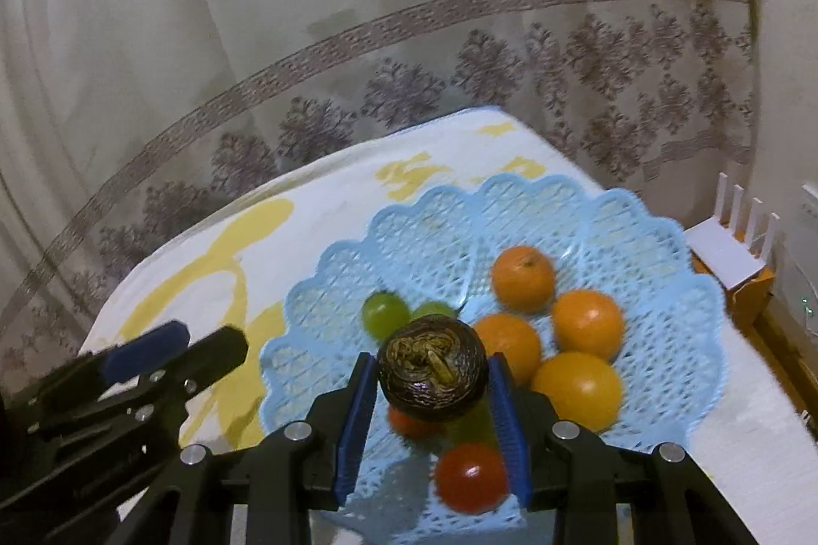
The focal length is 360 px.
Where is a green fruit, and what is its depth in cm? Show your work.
Pixel: (385, 311)
Opposite edges: (364, 327), (402, 299)
Span in pixels = √((402 - 364)² + (327 - 299)²) = 47 px
Real span ≈ 2.8 cm
Distance from the camera = focal length · real span / span in pixels = 360 · 2.8 / 47 = 21.4 cm
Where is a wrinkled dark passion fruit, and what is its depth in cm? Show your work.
Pixel: (434, 364)
Opposite edges: (386, 397), (481, 343)
Span in pixels = √((481 - 386)² + (397 - 343)²) = 109 px
Real span ≈ 3.7 cm
Distance from the camera = focal length · real span / span in pixels = 360 · 3.7 / 109 = 12.2 cm
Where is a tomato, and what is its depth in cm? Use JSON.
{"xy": [469, 477], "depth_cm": 11.3}
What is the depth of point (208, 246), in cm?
46.6
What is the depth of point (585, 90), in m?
0.501
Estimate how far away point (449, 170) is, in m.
0.355
